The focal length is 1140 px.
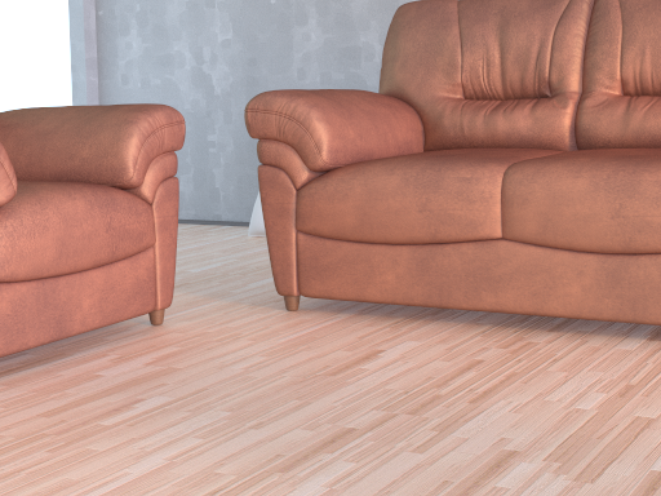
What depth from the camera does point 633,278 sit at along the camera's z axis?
2862mm

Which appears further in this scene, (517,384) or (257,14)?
(257,14)

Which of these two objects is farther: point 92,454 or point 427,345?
point 427,345

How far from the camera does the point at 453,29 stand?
380 cm

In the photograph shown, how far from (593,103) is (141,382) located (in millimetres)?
1677

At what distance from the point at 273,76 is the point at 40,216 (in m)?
2.72

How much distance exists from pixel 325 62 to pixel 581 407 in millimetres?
3140

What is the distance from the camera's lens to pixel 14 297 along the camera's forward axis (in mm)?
2736

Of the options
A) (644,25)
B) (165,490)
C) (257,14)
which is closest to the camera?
(165,490)

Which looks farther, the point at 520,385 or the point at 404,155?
the point at 404,155

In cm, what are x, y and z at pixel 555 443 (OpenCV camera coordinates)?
(41, 36, 212)

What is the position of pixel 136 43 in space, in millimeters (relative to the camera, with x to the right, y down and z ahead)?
(-981, -1033, 5736)

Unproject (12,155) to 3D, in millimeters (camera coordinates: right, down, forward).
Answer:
(-906, -264, 3266)

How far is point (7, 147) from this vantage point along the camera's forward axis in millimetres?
3286

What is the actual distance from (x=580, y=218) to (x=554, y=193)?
0.09 meters

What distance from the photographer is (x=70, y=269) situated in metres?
2.88

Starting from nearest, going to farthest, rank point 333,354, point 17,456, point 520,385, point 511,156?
point 17,456
point 520,385
point 333,354
point 511,156

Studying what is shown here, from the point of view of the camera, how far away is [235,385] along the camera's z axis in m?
2.60

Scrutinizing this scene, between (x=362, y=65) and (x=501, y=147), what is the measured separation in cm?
163

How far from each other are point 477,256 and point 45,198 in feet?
3.70

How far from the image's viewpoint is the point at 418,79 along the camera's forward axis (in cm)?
384

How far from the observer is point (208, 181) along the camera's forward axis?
5627mm

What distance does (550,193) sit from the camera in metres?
2.92
